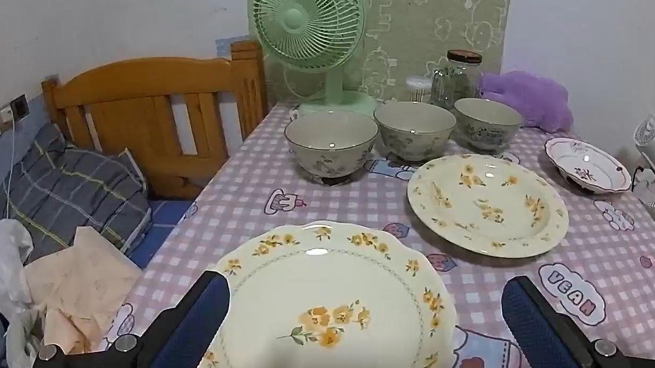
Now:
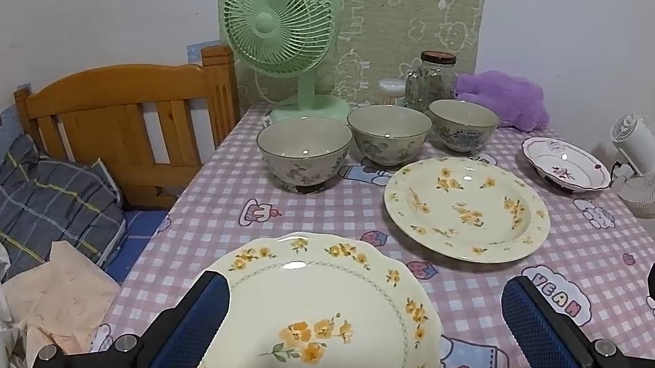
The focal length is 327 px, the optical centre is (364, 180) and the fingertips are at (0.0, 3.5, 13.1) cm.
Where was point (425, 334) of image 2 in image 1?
[441, 323]
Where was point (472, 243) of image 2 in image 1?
[491, 238]
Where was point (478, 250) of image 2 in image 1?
[496, 244]
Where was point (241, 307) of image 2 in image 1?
[263, 291]
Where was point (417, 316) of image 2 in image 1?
[434, 306]
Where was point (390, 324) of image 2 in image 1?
[407, 312]
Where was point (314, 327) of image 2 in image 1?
[333, 313]
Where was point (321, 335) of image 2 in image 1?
[339, 321]
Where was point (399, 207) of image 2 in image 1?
[421, 200]
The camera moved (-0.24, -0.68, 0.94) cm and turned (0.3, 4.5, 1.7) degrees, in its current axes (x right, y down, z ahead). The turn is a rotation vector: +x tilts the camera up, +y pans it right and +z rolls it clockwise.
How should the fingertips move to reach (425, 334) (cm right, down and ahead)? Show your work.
Match in image 1: (441, 323)
Lens distortion: too large to triangulate
Depth by eye ≈ 22.7 cm
Right of the camera ≈ 4.7 cm
Down from the camera ≈ 11.8 cm
Offset = (right, down, depth) − fingertips = (4.7, 11.8, 22.7) − (0.0, 3.5, 13.1) = (4.7, 8.3, 9.6) cm
Would the fingertips close on that exact spot? no
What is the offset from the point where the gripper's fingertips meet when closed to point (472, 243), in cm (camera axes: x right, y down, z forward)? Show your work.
Match in image 1: (491, 238)
Lens distortion: small
With the camera's turn undone = (491, 238) rotated by (-0.3, -4.5, -1.7) degrees = (464, 235)
Disparity in x = 464 − 472 = -8 px, too small to triangulate
Depth by eye ≈ 31.1 cm
Right of the camera ≈ 10.8 cm
Down from the camera ≈ 6.4 cm
Offset = (right, down, depth) − fingertips = (10.8, 6.4, 31.1) − (0.0, 3.5, 13.1) = (10.8, 2.9, 18.0) cm
Would the fingertips close on that exact spot? no
